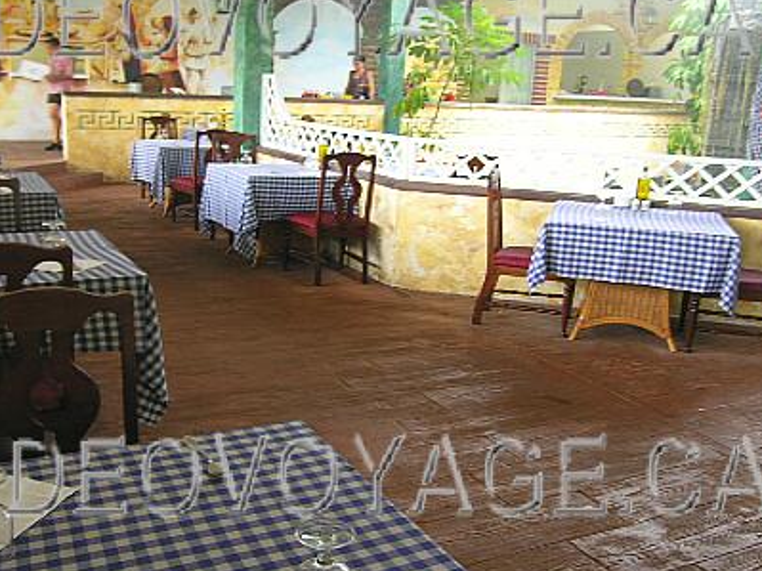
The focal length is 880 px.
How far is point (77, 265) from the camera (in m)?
3.426
